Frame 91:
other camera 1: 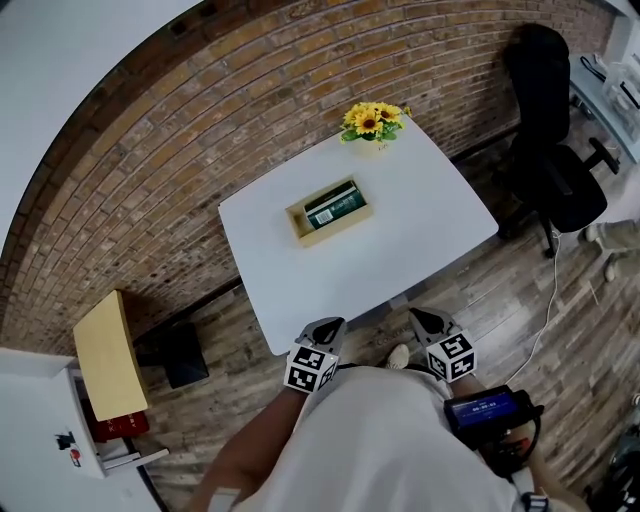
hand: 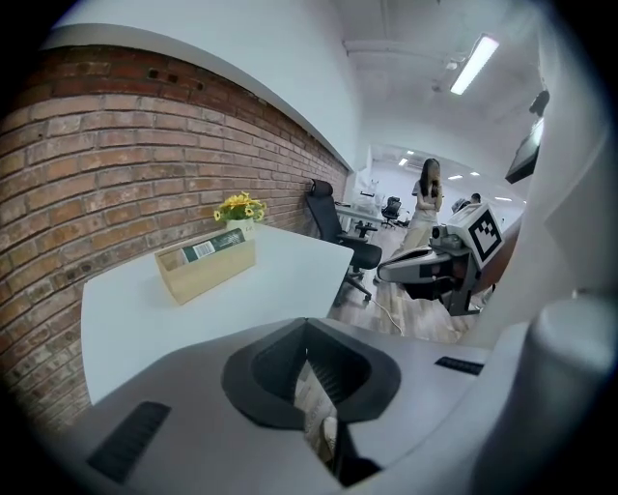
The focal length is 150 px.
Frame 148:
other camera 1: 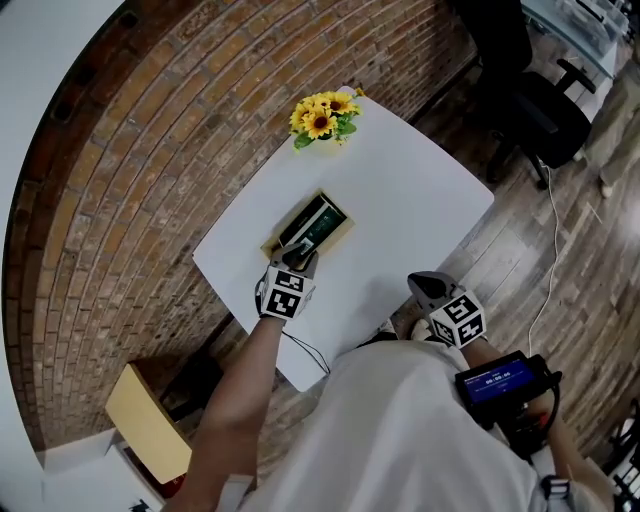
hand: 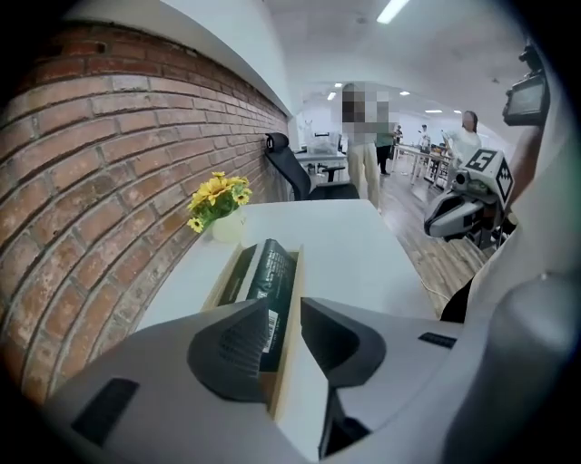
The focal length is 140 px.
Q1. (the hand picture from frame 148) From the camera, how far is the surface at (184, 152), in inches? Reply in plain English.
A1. That's 13.4 inches.

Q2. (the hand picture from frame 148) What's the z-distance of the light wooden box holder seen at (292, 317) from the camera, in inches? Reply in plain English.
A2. Around 5.2 inches.

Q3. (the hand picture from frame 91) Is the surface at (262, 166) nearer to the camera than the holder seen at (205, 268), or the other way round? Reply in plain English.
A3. The nearer one is the holder seen at (205, 268).

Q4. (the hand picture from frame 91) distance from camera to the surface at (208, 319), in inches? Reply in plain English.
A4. I'd say 8.8 inches.

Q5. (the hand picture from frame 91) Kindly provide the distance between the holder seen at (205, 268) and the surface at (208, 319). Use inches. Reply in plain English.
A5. Estimated: 4.1 inches.

